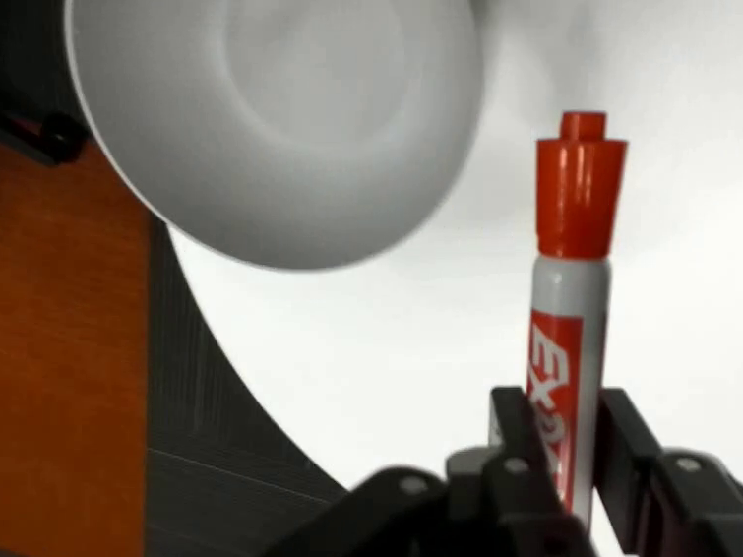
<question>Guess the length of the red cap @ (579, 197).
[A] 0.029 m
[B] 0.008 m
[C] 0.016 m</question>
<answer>[A] 0.029 m</answer>
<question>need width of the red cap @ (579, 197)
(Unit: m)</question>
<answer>0.016 m.</answer>
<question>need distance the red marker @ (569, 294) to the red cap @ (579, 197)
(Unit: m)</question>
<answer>0.020 m.</answer>
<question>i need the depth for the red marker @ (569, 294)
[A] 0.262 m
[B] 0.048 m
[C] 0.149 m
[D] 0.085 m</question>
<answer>[C] 0.149 m</answer>
